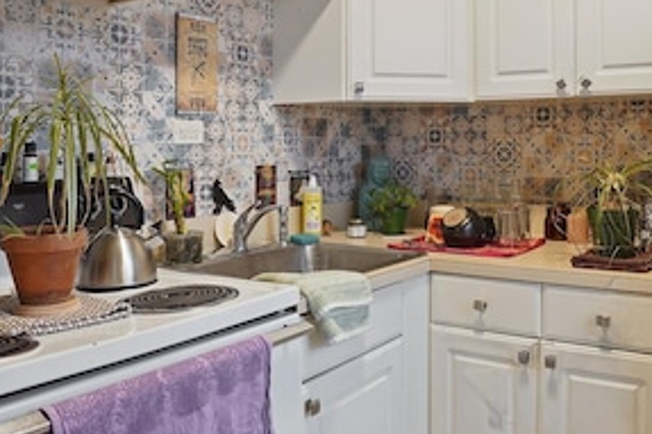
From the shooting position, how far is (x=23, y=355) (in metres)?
1.10

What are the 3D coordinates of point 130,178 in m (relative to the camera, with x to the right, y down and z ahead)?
(-0.51, -0.11, 1.91)

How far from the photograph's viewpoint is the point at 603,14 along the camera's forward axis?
193 centimetres

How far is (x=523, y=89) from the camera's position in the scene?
2111 mm

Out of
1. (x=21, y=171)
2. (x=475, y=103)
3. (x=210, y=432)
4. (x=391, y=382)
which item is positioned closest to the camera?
(x=210, y=432)

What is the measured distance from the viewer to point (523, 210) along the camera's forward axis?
231 centimetres

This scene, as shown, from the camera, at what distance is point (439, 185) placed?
265 centimetres

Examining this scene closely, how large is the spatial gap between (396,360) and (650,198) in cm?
92

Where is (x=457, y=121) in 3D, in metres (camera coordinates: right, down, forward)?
(0.52, -0.37, 2.59)

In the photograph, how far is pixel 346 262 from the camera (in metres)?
2.22

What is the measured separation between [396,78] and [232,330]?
44.4 inches

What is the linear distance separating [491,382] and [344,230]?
0.88 metres

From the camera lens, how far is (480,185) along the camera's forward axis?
8.36 ft

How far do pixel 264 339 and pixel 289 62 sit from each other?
118cm

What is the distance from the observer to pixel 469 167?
2567 mm

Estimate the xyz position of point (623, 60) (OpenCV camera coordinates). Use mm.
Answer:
(889, -467, 1903)

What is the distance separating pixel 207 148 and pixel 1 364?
46.6 inches

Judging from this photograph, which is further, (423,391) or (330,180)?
(330,180)

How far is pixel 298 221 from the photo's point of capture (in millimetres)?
2420

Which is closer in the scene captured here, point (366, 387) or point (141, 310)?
point (141, 310)

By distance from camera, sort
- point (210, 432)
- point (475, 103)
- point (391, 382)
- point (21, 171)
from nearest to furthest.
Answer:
point (210, 432), point (21, 171), point (391, 382), point (475, 103)

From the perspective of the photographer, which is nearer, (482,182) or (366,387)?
(366,387)

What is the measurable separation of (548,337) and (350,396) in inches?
22.2
